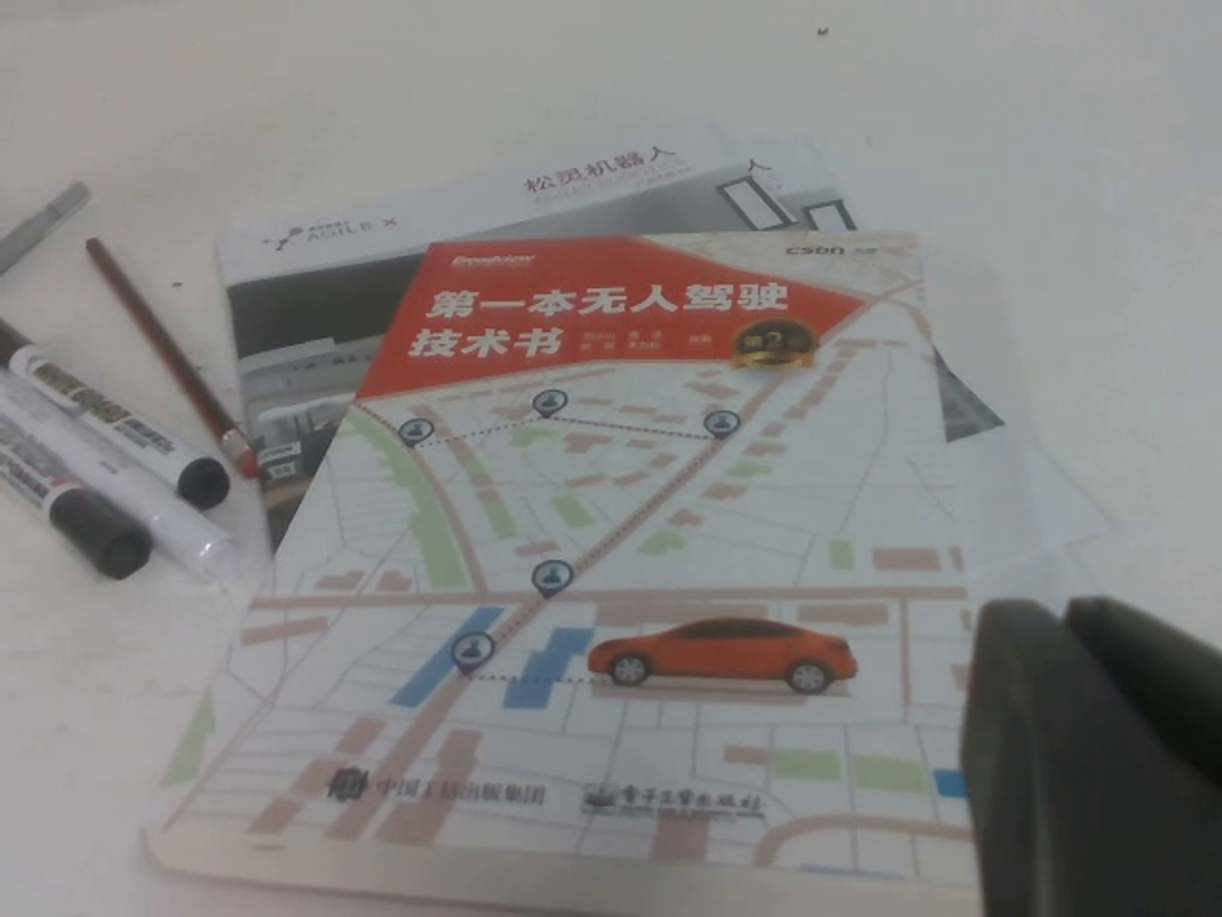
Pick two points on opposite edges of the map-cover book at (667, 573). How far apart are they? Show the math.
True size ≈ 18.3 cm
Edges: (270, 573), (961, 573)
Apparent size = 961 − 270 = 691 px
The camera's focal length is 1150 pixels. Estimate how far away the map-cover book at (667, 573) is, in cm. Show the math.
Distance = focal length × true size / apparent size = 1150 × 18.3 / 691 = 30.5 cm
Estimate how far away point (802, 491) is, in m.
0.310
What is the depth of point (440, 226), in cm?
48.3
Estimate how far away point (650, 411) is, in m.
0.341
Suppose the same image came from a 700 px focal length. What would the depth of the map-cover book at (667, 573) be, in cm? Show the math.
Distance = focal length × true size / apparent size = 700 × 18.3 / 691 = 18.5 cm
